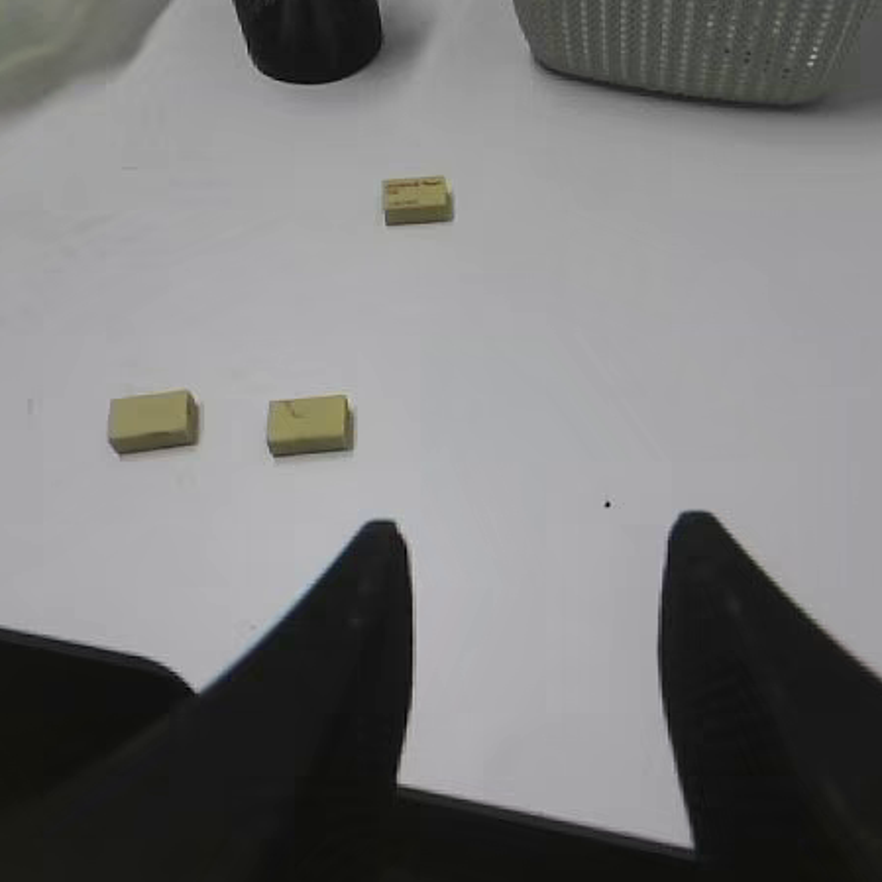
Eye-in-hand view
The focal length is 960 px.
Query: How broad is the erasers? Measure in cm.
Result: 2 cm.
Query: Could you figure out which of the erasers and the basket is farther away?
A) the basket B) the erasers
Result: A
